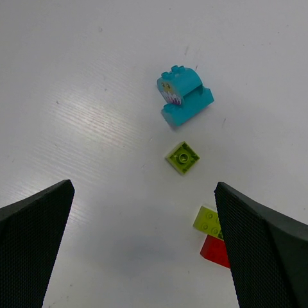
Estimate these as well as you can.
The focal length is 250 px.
[request] In the actual world, the small olive lego near (182, 157) is how far from pixel (101, 158)?
[reply] The small olive lego near (182, 157) and pixel (101, 158) are 4.3 inches apart.
[request] How far is the cyan lego near (183, 96) from pixel (13, 42)?
[reply] Going straight from the cyan lego near (183, 96) to pixel (13, 42) covers 9.1 inches.
[request] Does the cyan lego near (183, 96) or the small olive lego near (182, 157) sit farther from the camera?
[reply] In this photo, of the cyan lego near (183, 96) and the small olive lego near (182, 157), the more distant one is the small olive lego.
